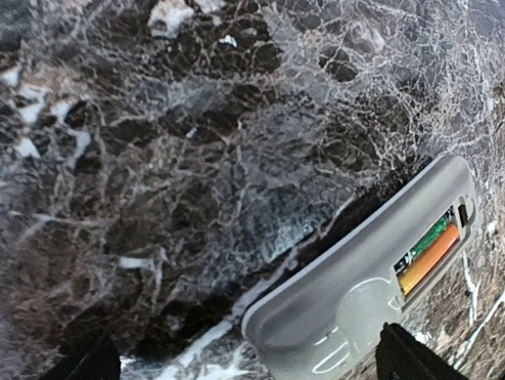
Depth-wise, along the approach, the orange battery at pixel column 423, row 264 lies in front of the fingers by 1.7 in.
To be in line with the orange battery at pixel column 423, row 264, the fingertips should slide 3.0 in right.
